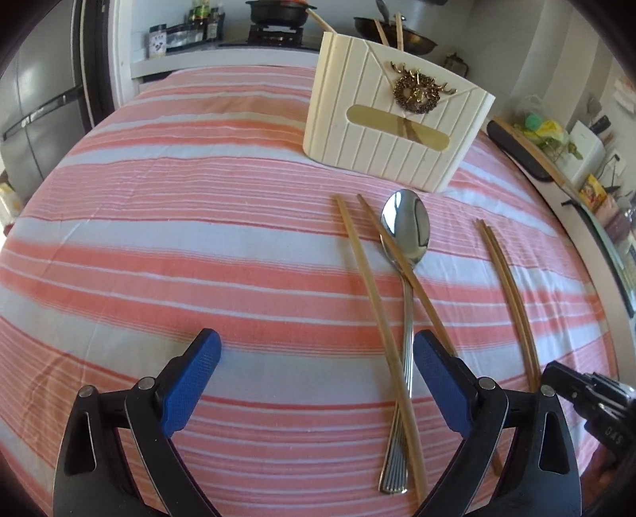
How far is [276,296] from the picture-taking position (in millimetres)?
133

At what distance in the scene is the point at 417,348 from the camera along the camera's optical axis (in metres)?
0.11

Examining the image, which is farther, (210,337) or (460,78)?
(460,78)

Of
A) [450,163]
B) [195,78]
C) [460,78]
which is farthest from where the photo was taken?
[195,78]

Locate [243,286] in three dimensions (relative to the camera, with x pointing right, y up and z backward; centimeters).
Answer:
(-4.0, -1.3, -13.2)

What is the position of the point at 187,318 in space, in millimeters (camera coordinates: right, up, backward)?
(-68, -29, -115)

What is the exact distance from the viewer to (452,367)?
7.8 cm

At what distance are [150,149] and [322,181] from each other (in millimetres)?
186

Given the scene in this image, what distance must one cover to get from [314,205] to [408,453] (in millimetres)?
173

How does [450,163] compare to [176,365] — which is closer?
[176,365]

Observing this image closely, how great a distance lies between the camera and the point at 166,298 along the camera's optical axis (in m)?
0.12

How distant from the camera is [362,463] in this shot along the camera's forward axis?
0.285 feet

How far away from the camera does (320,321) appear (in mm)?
129

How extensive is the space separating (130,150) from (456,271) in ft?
1.11

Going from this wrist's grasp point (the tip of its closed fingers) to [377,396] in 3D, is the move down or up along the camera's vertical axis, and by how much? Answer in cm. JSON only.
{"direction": "down", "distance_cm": 3.3}

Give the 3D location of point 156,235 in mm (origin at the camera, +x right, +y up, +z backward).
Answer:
(-107, 18, -139)

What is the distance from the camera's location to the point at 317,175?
202mm

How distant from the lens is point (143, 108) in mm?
258

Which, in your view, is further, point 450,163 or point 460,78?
point 450,163

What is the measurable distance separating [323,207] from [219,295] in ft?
0.33

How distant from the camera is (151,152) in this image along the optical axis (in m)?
0.19

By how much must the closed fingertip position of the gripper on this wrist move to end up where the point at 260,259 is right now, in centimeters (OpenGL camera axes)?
(-3.3, 3.7, -1.4)

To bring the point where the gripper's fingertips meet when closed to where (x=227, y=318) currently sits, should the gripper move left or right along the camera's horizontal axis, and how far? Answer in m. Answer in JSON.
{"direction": "left", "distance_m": 0.046}

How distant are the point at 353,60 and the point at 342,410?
8.91 inches

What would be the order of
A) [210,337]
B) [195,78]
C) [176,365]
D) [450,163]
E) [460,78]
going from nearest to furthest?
[176,365] → [210,337] → [460,78] → [450,163] → [195,78]

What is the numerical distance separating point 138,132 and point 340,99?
0.25m

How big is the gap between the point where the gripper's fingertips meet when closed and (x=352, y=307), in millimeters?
24
